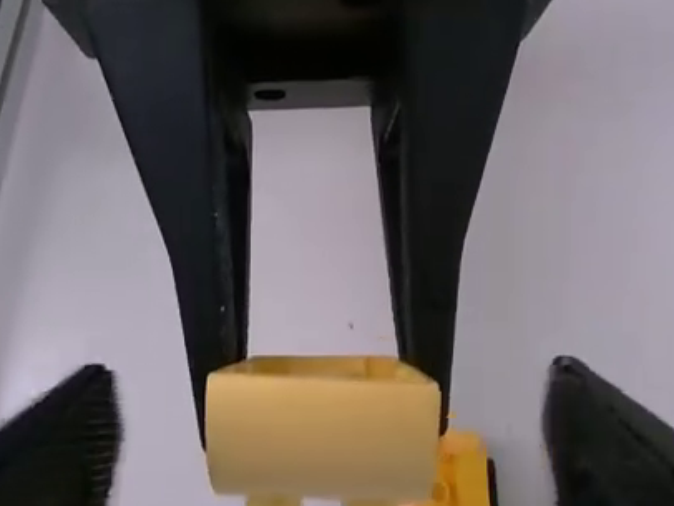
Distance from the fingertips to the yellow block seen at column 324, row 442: 0.8 cm.
